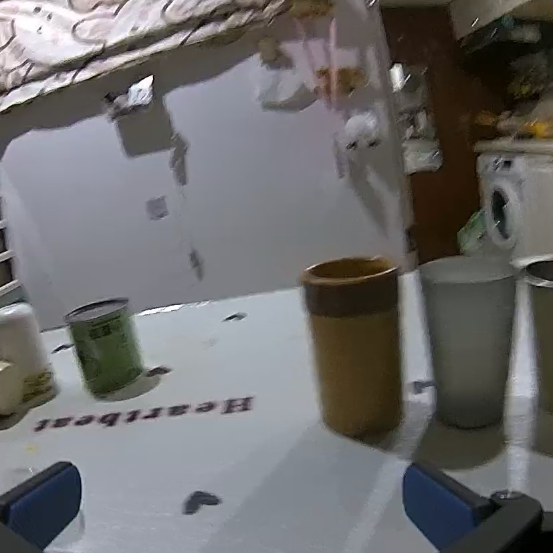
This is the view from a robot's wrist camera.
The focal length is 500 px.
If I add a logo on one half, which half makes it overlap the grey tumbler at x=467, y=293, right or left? right
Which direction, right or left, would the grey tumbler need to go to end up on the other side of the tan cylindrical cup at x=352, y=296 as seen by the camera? left
